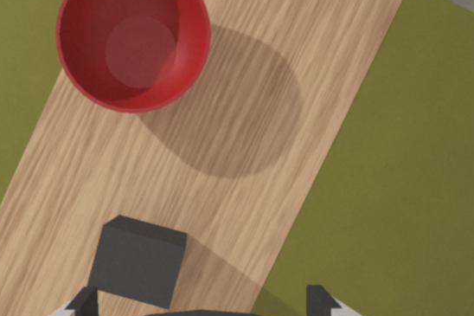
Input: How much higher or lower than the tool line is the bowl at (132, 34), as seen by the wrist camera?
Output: up 16.0 centimetres
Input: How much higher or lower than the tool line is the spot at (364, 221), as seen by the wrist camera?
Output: up 0.7 centimetres
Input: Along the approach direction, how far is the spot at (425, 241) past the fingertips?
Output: 14.6 centimetres
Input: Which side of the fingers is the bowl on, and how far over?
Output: left 5.5 centimetres
